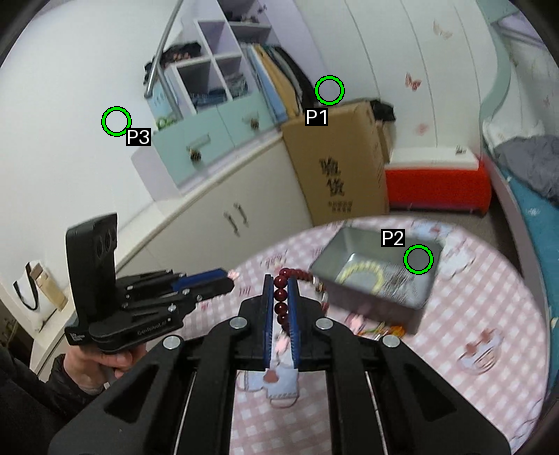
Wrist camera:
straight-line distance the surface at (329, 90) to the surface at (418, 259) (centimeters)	150.9
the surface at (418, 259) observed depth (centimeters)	23.5
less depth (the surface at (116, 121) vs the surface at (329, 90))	surface at (116, 121)
